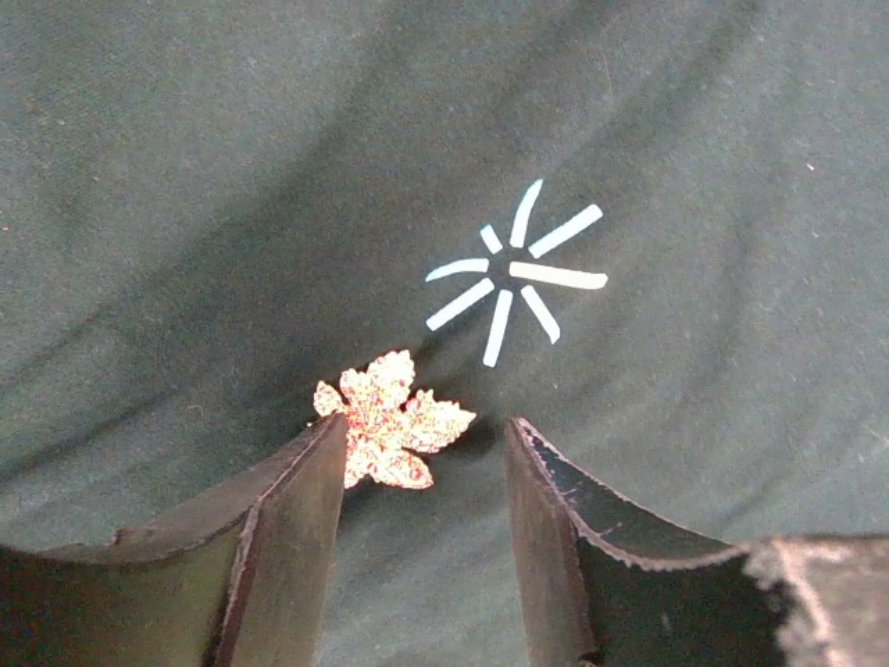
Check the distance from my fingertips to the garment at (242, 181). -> 3.0 inches
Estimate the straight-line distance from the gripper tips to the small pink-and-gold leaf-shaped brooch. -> 0.4 inches
